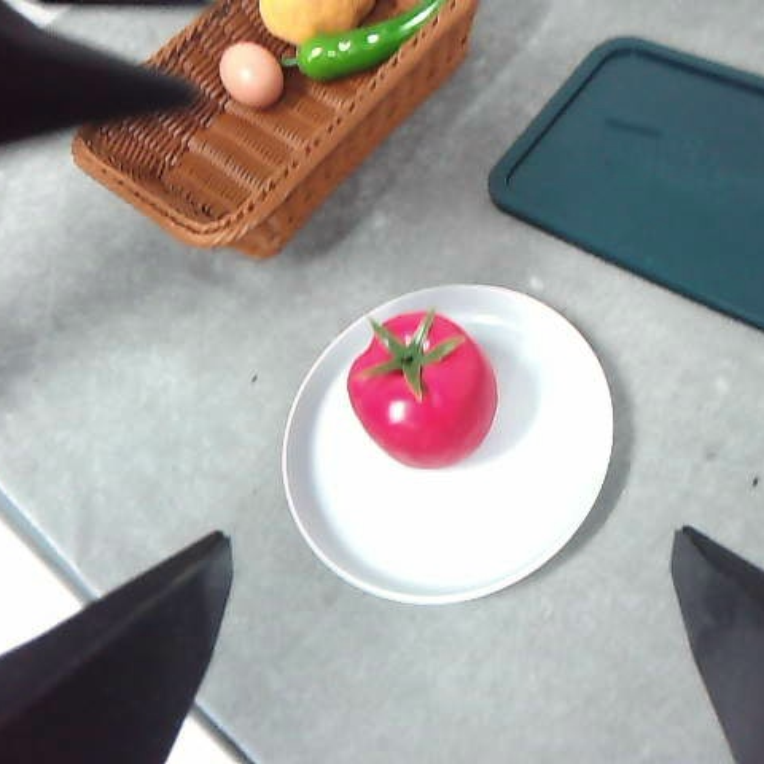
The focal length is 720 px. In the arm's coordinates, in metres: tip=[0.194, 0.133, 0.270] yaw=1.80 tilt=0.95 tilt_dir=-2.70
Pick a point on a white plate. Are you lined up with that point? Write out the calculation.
White plate: pixel (554, 479)
Going straight down, the gripper lands at: (599, 723)
Offset right in the picture ≈ -0.011 m
Offset up in the picture ≈ 0.115 m
Picture right, in the arm's axes = (cos(yaw), sin(yaw)) = (cos(1.80), sin(1.80)) = (-0.227, 0.974)
Picture up, in the arm's axes = (-sin(yaw), cos(yaw)) = (-0.974, -0.227)
Move = offset right × picture right + offset up × picture up = -0.011 × (-0.227, 0.974) + 0.115 × (-0.974, -0.227) = (-0.110, -0.037) m
Goal = tip + move = (0.194, 0.133) + (-0.110, -0.037) = (0.084, 0.096) m
Length of the move = √((-0.110)² + (-0.037)²) = 0.116 m
Lined up (within 0.02 m)? 0.116 ≥ 0.02, so no
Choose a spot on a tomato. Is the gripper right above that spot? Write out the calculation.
Tomato: pixel (420, 393)
Going straight down, the gripper lands at: (599, 723)
Offset right in the picture ≈ -0.067 m
Offset up in the picture ≈ 0.141 m
Picture right, in the arm's axes = (cos(yaw), sin(yaw)) = (cos(1.80), sin(1.80)) = (-0.227, 0.974)
Picture up, in the arm's axes = (-sin(yaw), cos(yaw)) = (-0.974, -0.227)
Move = offset right × picture right + offset up × picture up = -0.067 × (-0.227, 0.974) + 0.141 × (-0.974, -0.227) = (-0.122, -0.097) m
Goal = tip + move = (0.194, 0.133) + (-0.122, -0.097) = (0.072, 0.036) m
Length of the move = √((-0.122)² + (-0.097)²) = 0.156 m
Lined up (within 0.02 m)? 0.156 ≥ 0.02, so no
